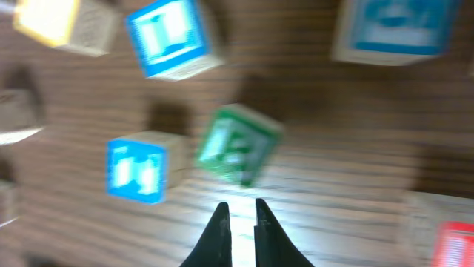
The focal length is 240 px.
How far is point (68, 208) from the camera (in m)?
0.17
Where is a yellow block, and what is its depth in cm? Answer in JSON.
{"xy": [45, 17], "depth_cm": 12.1}
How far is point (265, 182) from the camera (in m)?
0.14
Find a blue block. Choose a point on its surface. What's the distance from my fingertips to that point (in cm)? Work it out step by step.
Where the fingertips would meet: at (234, 220), depth ≈ 9.5 cm
Blue block: at (137, 160), depth ≈ 12.1 cm
Ahead = object depth − fingertip depth = 12.1 − 9.5 = 2.6 cm
Right of the fingertips ≈ -4.9 cm
Down from the fingertips ≈ -2.1 cm
Straight-line distance = √(ahead² + right² + down²) = √(2.6² + (-4.9)² + (-2.1)²) = 5.9 cm
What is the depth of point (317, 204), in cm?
13.4
